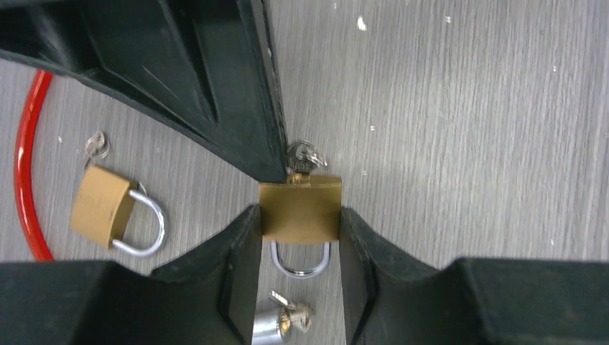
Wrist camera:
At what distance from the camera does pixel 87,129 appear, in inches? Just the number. 12.3
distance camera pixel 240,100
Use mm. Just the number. 107
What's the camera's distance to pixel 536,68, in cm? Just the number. 20.9
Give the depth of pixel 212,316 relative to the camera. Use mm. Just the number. 63
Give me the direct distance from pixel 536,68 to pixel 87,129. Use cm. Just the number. 39.4
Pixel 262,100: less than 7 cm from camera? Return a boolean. false
